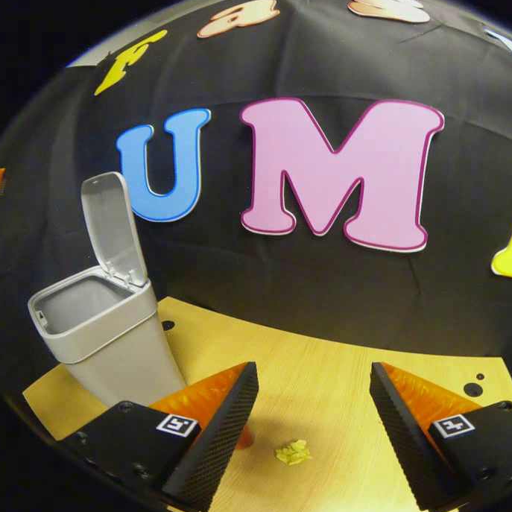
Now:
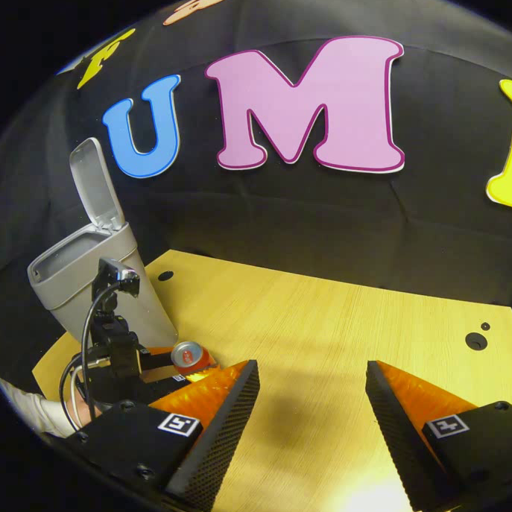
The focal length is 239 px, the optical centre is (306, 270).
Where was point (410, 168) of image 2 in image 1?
[429, 247]
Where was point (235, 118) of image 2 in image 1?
[266, 177]
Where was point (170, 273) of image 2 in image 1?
[171, 323]
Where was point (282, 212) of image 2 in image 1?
[301, 277]
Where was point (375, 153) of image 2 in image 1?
[401, 233]
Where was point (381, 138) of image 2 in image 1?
[409, 218]
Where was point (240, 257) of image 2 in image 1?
[246, 315]
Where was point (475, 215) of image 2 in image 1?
[478, 286]
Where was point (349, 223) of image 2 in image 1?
[365, 292]
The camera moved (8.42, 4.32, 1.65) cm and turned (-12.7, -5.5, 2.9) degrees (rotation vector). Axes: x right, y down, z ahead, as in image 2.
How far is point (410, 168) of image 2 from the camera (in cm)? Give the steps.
In image 1: (429, 247)
Lens distortion: too large to triangulate
Estimated depth ~ 32.6 cm
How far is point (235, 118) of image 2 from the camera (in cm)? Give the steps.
In image 1: (266, 177)
Lens distortion: too large to triangulate
Estimated depth ~ 33.8 cm
